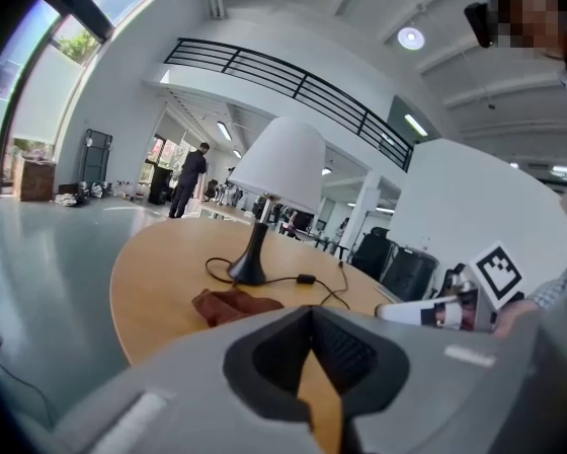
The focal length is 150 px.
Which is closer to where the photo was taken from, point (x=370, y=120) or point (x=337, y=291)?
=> point (x=337, y=291)
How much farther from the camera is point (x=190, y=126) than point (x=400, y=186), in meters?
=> 1.28
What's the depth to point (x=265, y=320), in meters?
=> 0.08
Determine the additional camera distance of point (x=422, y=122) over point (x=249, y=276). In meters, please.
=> 2.19
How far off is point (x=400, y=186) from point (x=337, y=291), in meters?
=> 3.54
